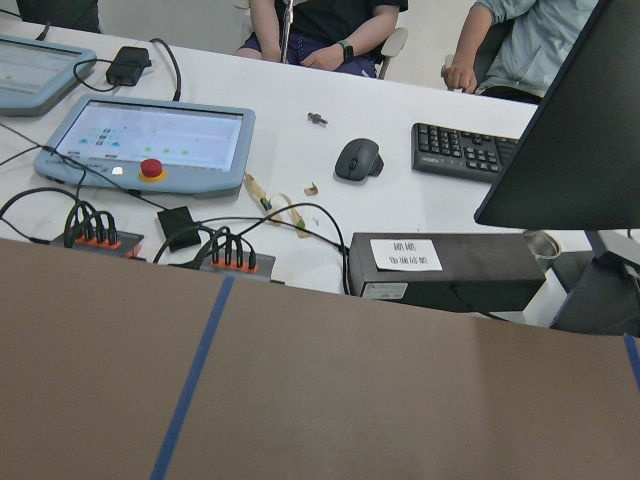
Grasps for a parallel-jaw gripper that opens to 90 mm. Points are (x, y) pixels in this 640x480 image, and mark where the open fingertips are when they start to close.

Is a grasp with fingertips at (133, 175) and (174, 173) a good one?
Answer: Yes

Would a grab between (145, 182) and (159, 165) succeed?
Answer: Yes

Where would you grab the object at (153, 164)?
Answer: [[137, 166], [167, 182]]

